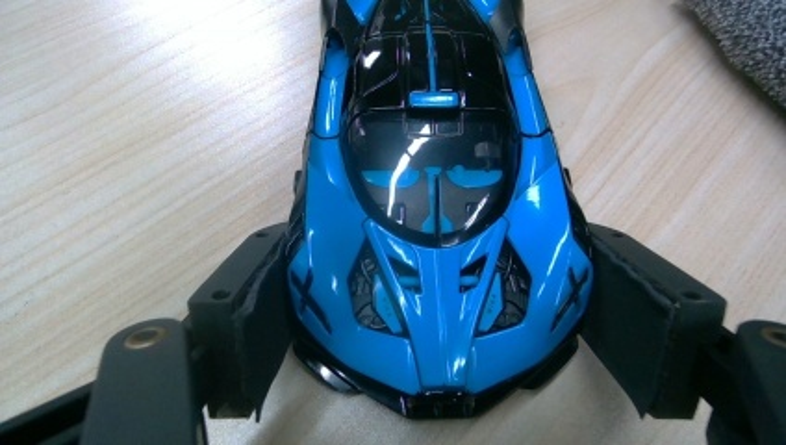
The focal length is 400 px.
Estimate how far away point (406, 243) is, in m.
0.079
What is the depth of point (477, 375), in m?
0.072
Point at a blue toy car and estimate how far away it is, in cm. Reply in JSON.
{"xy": [438, 253], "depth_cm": 7.8}
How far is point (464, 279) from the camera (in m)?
0.077
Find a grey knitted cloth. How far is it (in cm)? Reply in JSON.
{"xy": [746, 23], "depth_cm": 14.0}
